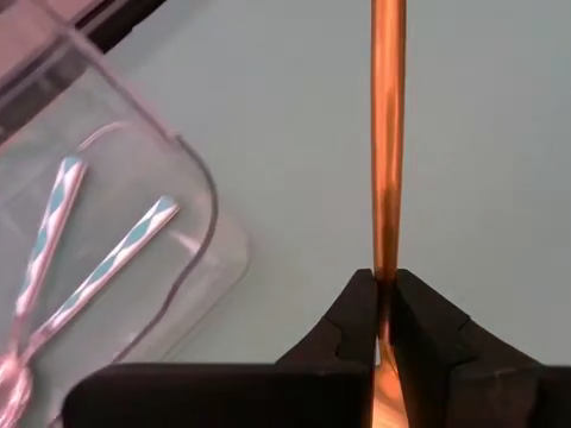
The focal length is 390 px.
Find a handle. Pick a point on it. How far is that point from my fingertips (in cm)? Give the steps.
Where the fingertips would meet: at (380, 285), depth ≈ 11.0 cm
Handle: at (163, 212), depth ≈ 24.5 cm
Ahead = object depth − fingertip depth = 24.5 − 11.0 = 13.5 cm
Right of the fingertips ≈ -12.6 cm
Down from the fingertips ≈ -2.3 cm
Straight-line distance = √(ahead² + right² + down²) = √(13.5² + (-12.6)² + (-2.3)²) = 18.6 cm
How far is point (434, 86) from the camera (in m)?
0.270
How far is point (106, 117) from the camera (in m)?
0.265
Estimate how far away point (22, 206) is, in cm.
24.7
